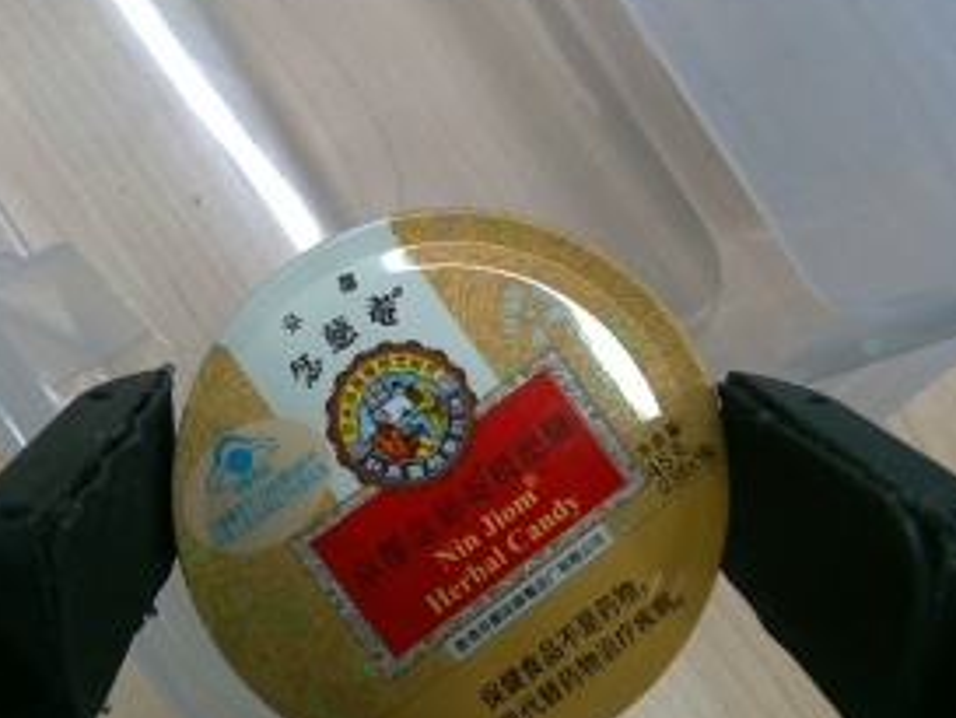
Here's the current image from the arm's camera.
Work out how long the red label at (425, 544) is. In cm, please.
3.2
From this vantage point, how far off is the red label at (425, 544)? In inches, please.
3.3
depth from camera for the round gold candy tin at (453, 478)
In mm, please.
84
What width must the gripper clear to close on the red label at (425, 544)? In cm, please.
1.3
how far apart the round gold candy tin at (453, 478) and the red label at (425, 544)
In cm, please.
0.8
